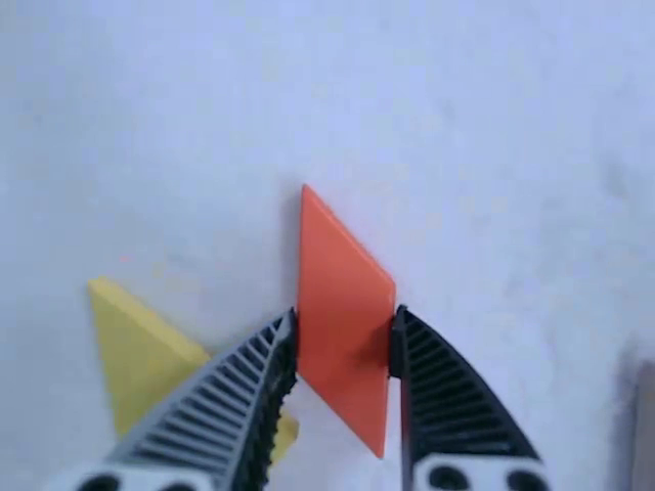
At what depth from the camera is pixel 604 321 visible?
122 millimetres

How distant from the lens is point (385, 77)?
4.52 inches

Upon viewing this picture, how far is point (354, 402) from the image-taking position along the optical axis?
0.118 m

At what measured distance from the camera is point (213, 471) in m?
0.078

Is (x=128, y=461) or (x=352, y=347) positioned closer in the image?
(x=128, y=461)

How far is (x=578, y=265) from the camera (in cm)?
12.0

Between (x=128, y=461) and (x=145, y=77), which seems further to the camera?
(x=145, y=77)

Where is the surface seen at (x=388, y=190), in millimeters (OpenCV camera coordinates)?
(15, -14, 118)

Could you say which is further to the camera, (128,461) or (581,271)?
(581,271)

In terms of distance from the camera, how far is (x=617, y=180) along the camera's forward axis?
117mm

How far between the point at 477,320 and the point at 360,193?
0.046 m

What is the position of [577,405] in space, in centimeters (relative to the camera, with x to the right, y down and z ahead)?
(6.7, 4.3, 12.5)

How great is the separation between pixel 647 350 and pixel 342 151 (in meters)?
0.096

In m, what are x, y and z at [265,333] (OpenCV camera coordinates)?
(-0.015, 0.021, 0.113)

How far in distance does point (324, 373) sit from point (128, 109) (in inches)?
3.29

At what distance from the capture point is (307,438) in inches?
5.01

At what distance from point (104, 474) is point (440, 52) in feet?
0.368

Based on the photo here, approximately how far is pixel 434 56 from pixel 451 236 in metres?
0.045

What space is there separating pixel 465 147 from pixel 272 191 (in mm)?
50

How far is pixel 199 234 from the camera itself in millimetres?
121

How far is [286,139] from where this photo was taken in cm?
11.7
